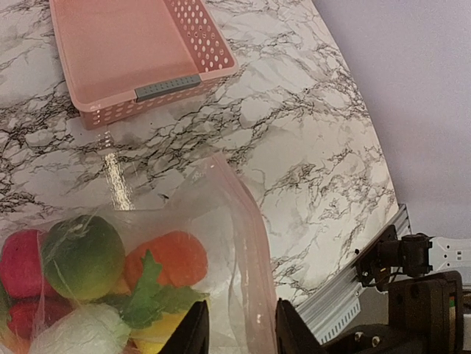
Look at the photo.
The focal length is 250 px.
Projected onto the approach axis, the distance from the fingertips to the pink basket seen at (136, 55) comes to 30.1cm.
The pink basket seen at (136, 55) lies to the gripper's left.
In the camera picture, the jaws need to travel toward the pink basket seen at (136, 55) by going up.
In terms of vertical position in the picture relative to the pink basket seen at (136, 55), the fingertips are further down.
